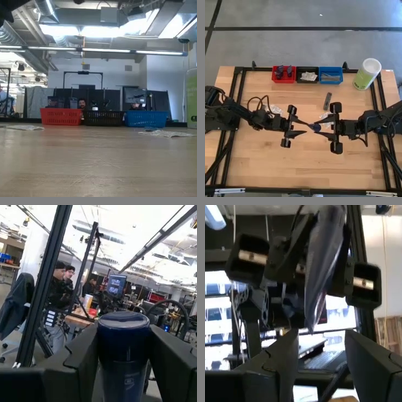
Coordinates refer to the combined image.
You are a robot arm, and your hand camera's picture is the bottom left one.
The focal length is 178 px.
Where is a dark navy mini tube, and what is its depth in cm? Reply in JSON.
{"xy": [122, 352], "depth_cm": 9.3}
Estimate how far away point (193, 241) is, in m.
4.501
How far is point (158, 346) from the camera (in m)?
0.088
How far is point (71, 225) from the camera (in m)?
4.951
